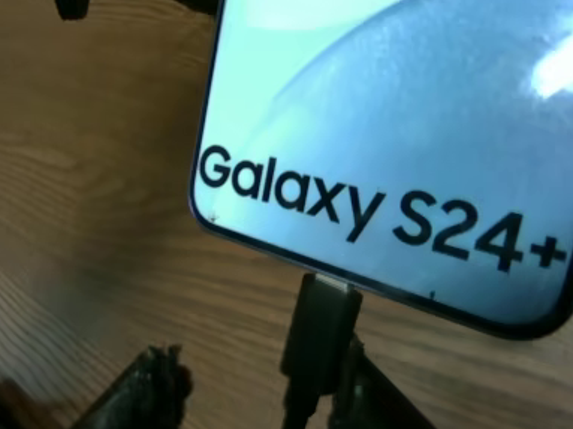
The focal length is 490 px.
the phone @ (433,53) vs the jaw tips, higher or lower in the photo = higher
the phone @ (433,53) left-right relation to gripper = right
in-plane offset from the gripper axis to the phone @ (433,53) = right by 0.027 meters, then up by 0.060 meters
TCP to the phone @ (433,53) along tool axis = 0.009 meters
